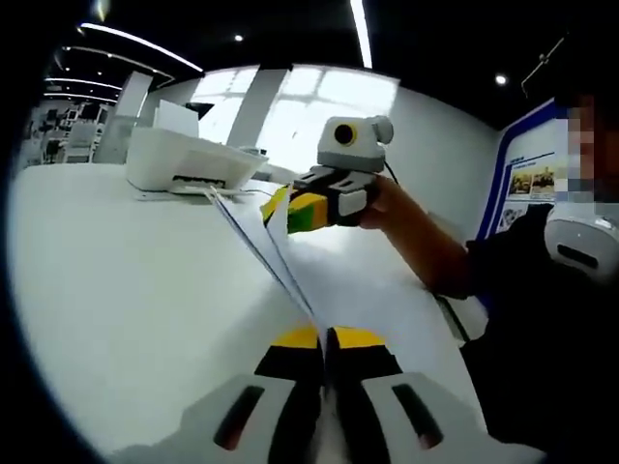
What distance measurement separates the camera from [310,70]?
2431 millimetres

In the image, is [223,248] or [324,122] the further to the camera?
[324,122]

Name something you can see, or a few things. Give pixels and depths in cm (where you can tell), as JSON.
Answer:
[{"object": "printer", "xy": [189, 160], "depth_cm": 41.9}, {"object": "papers", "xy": [280, 261]}, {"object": "table", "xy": [127, 290]}]

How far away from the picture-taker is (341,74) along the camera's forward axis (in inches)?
91.62

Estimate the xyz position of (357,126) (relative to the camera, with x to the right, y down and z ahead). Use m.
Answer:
(0.037, -0.116, 0.202)

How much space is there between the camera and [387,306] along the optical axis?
0.246 meters

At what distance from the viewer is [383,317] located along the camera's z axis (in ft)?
0.717

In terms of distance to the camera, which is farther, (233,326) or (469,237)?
(469,237)

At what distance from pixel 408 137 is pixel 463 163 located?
79.5cm

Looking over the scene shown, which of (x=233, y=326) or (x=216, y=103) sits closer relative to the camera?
(x=233, y=326)

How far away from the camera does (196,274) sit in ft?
0.574

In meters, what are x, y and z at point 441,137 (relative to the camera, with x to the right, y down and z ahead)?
(1.498, -1.187, 2.082)

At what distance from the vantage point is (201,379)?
7.7cm

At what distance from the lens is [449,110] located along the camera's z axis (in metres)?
1.979

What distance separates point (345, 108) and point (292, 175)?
1189mm

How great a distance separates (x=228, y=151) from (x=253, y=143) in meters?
2.621

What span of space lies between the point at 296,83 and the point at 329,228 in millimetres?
2988

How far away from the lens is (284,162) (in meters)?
2.724
